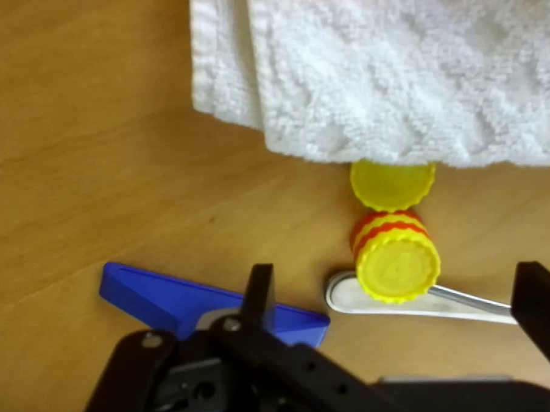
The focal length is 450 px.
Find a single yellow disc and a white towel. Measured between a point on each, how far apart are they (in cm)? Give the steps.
Single yellow disc: at (392, 182), depth ≈ 16.8 cm
White towel: at (445, 79), depth ≈ 13.6 cm
Offset across the image ≈ 3.0 cm
Depth offset = 16.8 - 13.6 = 3.2 cm
Distance = sqrt(offset across the image^2 + depth offset^2) = sqrt(3.0^2 + 3.2^2) = 4.4 cm
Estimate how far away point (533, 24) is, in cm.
12.7
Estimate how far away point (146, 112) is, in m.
0.156
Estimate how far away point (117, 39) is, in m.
0.144
